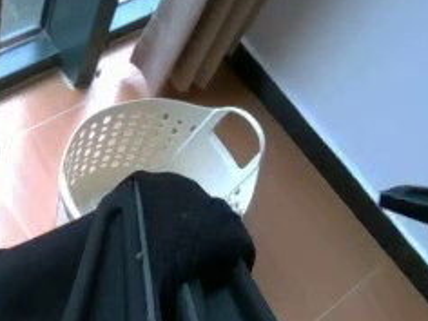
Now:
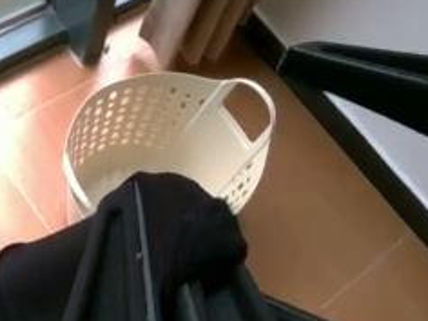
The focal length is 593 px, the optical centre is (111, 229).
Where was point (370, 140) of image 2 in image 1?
[353, 172]
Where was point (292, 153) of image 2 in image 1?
[279, 181]
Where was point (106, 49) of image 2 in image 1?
[97, 74]
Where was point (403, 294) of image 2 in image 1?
[382, 320]
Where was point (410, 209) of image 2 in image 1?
[390, 237]
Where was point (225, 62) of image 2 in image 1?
[214, 90]
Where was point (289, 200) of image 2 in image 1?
[273, 226]
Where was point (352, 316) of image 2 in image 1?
out of view
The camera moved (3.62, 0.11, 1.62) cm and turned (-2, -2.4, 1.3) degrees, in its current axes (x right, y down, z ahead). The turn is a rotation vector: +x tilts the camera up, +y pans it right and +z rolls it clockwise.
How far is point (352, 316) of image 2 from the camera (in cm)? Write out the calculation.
Same point in image 1: out of view, so can't triangulate
Estimated depth ≈ 145.8 cm
